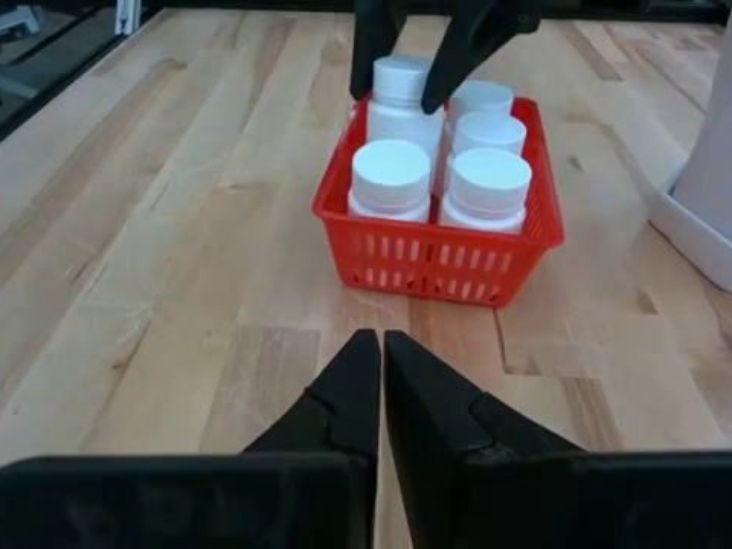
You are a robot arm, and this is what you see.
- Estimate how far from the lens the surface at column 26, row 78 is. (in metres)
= 2.305
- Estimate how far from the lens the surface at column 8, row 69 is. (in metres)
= 2.335
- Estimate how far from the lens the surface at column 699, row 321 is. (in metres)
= 0.263
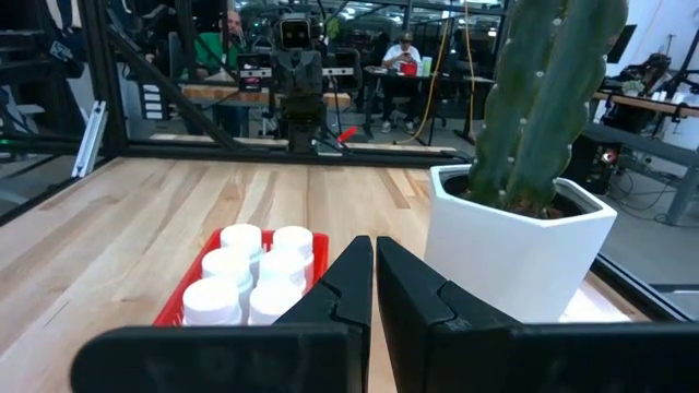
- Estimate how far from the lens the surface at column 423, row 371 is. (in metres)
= 0.066
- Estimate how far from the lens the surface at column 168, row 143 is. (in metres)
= 0.740
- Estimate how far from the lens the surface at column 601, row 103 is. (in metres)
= 3.475
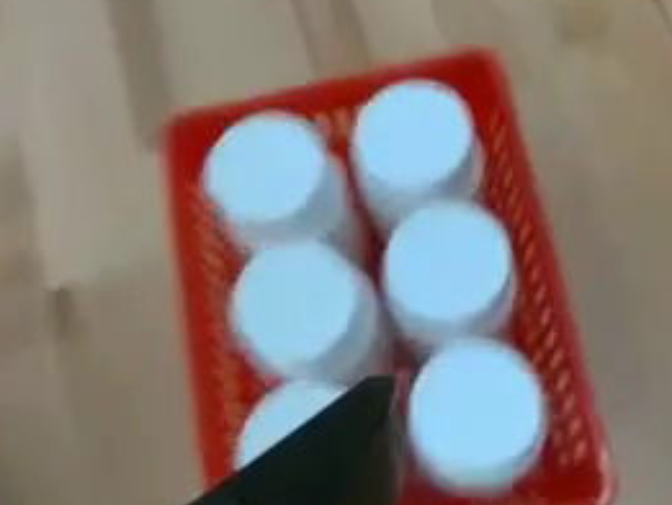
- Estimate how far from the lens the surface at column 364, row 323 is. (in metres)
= 0.237
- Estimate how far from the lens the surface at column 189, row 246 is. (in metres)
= 0.265
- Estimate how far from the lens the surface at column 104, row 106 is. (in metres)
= 0.359
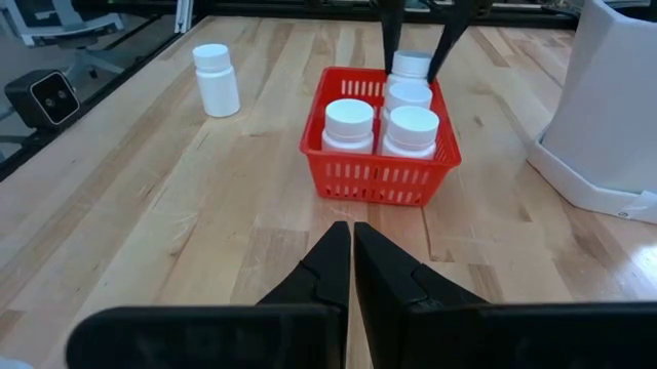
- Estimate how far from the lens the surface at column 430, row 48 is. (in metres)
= 0.550
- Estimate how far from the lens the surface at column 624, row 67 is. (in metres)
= 0.217
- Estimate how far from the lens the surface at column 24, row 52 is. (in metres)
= 2.144
